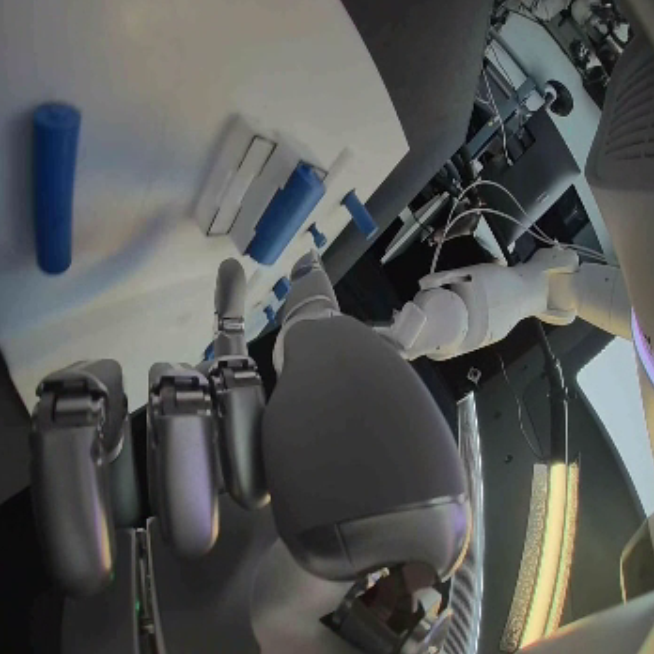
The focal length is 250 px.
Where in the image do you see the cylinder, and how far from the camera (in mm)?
[286, 213], 144 mm

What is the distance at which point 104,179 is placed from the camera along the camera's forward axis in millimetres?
63

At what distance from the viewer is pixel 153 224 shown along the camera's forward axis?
0.100 m

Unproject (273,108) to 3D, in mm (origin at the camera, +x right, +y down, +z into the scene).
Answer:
(-23, -88, 106)

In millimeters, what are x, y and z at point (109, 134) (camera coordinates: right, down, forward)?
(-69, -54, 54)

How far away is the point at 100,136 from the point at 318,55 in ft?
0.336

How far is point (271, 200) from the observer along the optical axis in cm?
13.8

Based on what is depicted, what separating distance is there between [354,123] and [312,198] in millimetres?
73

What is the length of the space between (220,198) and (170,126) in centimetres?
4.2

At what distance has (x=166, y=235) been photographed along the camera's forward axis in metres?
0.113

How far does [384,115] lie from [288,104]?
0.116 m

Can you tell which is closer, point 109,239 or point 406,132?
point 109,239

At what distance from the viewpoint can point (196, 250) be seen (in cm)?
14.5

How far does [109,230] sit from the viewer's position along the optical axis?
0.079 metres

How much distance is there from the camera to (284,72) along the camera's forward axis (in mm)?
94

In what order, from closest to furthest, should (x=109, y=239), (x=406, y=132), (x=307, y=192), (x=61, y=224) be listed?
(x=61, y=224) → (x=109, y=239) → (x=307, y=192) → (x=406, y=132)

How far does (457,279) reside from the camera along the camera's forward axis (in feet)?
1.268

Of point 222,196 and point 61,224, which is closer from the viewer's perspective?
point 61,224
